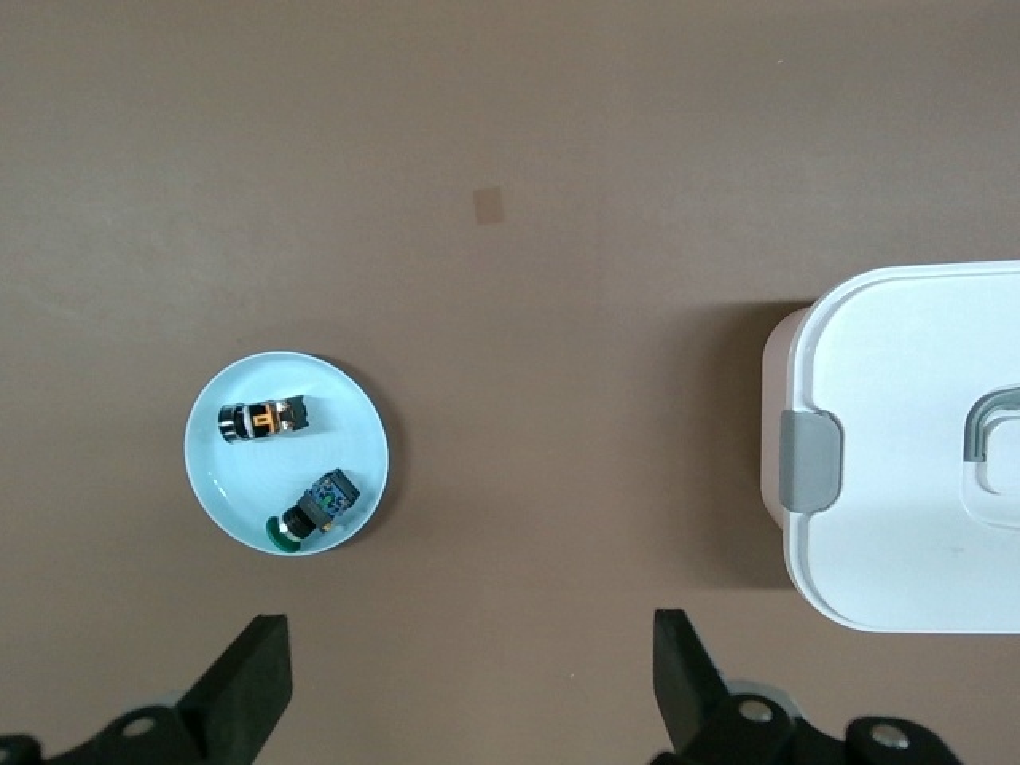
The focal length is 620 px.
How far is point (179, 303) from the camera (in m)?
0.554
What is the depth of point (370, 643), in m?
0.586
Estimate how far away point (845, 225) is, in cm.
51.3
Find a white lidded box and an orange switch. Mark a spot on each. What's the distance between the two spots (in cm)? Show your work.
White lidded box: at (909, 448), depth ≈ 38.3 cm
Orange switch: at (266, 418), depth ≈ 52.4 cm
Gap across the image ≈ 45.8 cm
Depth gap = 52.4 - 38.3 = 14.1 cm
Straight-line distance = √(gap across the image² + depth gap²) = √(45.8² + 14.1²) = 47.9 cm
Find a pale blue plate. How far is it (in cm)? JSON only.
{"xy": [225, 480], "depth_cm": 56.9}
